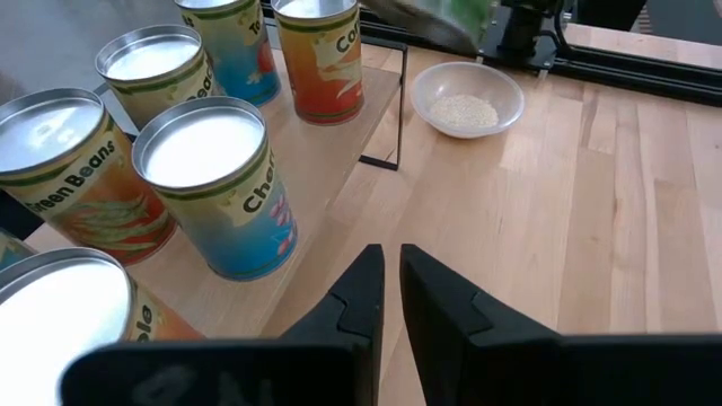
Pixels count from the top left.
Which is further into the scene, the surface at (468, 184) or the surface at (370, 117)? -> The surface at (468, 184)
Could you tell me how far apart the surface at (468, 184) and the surface at (133, 336) really are in m? No need to be exact. -> Approximately 0.41 m
Report the depth value at the surface at (630, 150). In m, please. No need to be exact. -> Approximately 0.51 m
Give the depth of the surface at (261, 258) relative to the camera. In m, please. No need to be exact. -> Approximately 0.23 m
Range to the surface at (243, 134) in m? No need to be exact. -> Approximately 0.19 m
How far is the surface at (261, 258) to the surface at (370, 117) in m? No need to be exact. -> Approximately 0.17 m
The surface at (296, 158) is how far from the camera in m? No need to be exact. -> Approximately 0.31 m
